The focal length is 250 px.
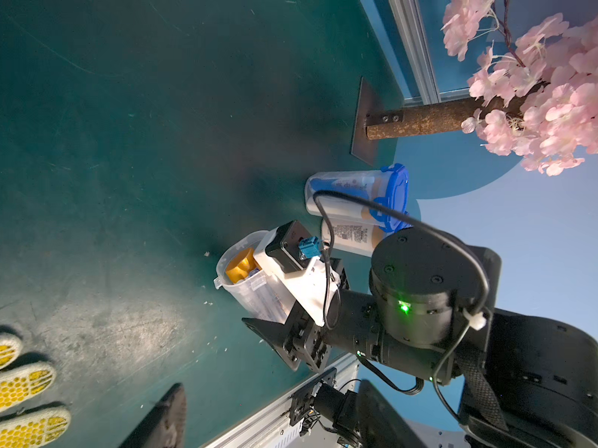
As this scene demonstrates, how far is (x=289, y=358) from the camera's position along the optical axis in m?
0.238

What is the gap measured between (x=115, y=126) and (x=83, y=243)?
0.094 metres

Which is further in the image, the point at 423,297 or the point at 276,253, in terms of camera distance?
the point at 276,253

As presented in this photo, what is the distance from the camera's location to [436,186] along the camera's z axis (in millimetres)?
762

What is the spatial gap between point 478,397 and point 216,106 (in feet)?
1.063

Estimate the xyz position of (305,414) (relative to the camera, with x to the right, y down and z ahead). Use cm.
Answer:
(1.3, 40.0, 53.9)

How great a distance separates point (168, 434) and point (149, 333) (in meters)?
0.214

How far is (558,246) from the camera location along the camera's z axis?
0.632 metres

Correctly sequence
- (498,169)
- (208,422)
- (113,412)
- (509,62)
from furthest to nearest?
(498,169)
(509,62)
(208,422)
(113,412)

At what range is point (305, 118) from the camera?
1.346ft

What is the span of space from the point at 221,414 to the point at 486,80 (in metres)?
0.611

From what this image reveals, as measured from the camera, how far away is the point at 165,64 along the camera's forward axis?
22.5cm

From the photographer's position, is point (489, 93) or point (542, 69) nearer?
point (542, 69)

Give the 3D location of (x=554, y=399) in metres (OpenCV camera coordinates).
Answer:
(0.163, 0.105, 0.173)

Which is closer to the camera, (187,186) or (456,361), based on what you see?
(456,361)

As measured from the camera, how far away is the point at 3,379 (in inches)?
5.89

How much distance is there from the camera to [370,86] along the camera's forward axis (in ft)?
1.885

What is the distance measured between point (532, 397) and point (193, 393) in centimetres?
32.8

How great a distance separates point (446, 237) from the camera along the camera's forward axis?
0.183 metres

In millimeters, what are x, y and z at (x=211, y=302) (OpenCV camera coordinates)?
(-112, 94, 303)

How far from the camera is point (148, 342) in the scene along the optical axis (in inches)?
9.52

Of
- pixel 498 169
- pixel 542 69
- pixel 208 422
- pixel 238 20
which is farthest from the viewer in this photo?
pixel 498 169

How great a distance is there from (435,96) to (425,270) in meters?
0.646
